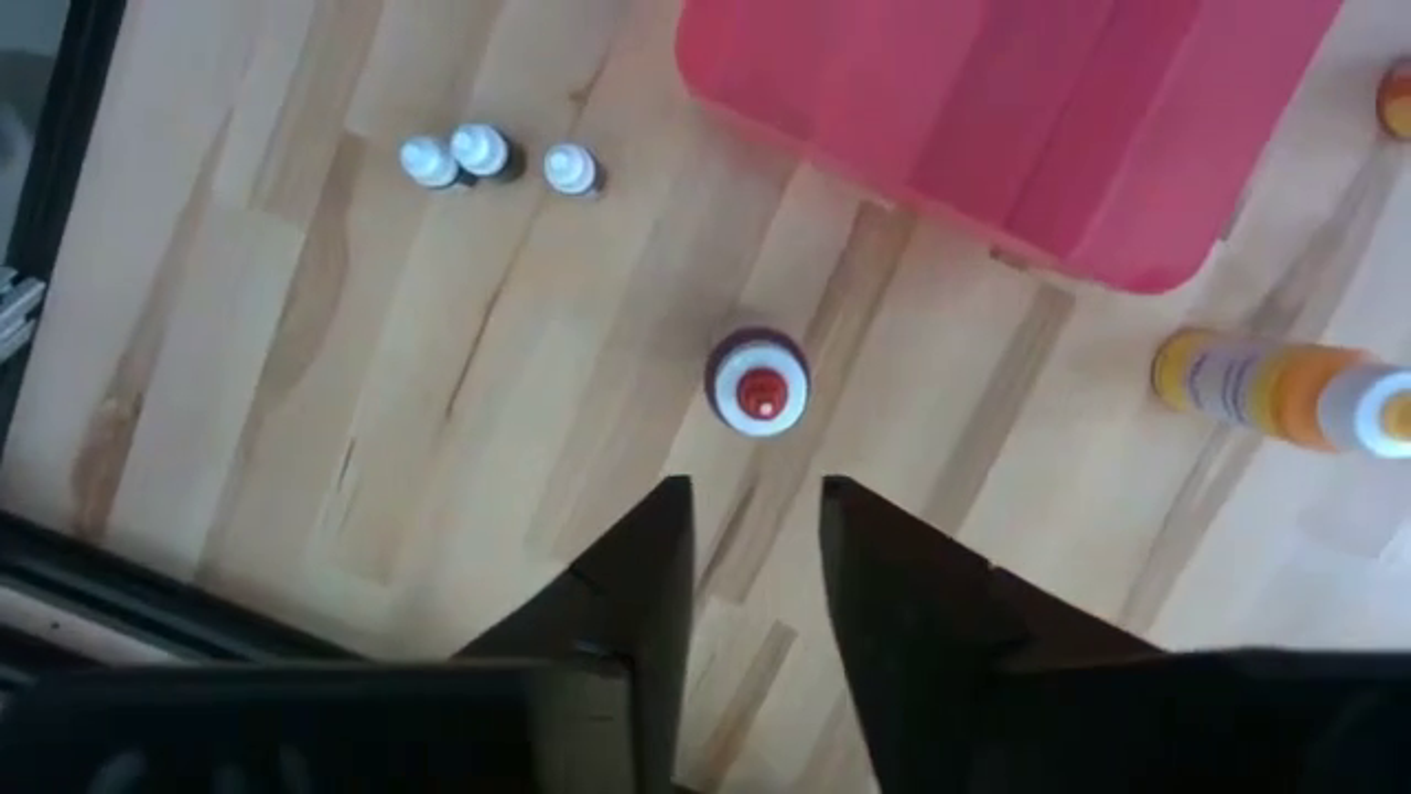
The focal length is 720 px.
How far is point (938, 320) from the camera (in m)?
0.30
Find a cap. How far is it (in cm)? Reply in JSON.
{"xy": [477, 142], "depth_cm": 25.0}
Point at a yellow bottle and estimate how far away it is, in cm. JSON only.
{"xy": [1315, 395], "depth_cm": 22.4}
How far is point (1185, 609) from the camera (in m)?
0.32
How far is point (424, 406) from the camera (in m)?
0.31
